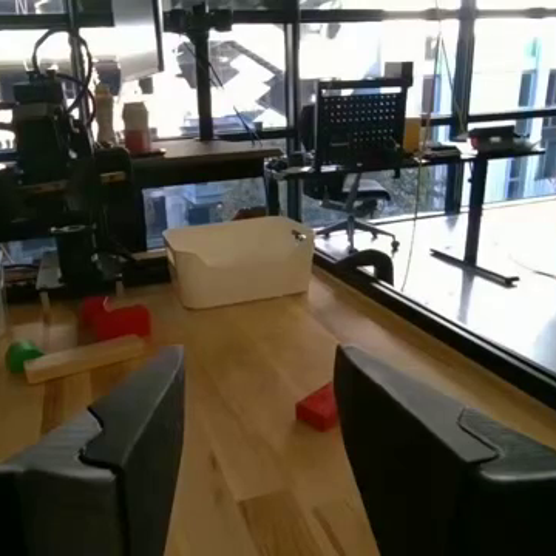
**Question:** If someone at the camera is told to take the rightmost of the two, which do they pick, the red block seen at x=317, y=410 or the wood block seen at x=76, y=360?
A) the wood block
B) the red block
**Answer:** B)

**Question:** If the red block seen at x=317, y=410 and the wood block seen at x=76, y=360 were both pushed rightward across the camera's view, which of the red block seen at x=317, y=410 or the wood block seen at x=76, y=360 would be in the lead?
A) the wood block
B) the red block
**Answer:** B)

